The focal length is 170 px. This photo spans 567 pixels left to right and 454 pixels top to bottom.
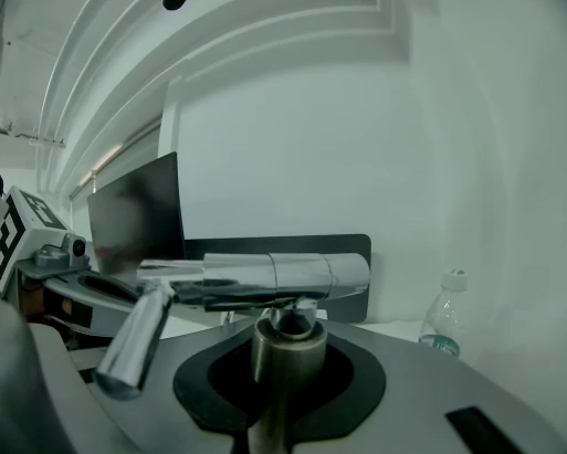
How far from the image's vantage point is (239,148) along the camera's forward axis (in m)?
0.50

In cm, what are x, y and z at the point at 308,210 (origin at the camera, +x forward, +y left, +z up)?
(45.1, -6.9, 4.5)

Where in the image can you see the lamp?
[261,276]

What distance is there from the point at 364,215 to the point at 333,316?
281mm

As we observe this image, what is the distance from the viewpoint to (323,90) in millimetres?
417

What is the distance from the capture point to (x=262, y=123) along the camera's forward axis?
472mm

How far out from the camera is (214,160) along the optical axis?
0.52 metres

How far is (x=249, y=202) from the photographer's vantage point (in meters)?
0.49

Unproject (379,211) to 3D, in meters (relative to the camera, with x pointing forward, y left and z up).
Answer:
(0.402, -0.252, 0.041)

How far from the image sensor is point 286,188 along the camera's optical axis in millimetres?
463

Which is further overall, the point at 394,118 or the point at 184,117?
the point at 184,117

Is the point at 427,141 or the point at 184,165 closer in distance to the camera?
the point at 427,141

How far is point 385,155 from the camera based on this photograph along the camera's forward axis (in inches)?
15.31

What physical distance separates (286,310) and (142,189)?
1.543 ft

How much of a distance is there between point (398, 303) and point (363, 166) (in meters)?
0.40

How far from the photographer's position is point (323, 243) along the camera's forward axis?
395 mm

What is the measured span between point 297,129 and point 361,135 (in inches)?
7.14
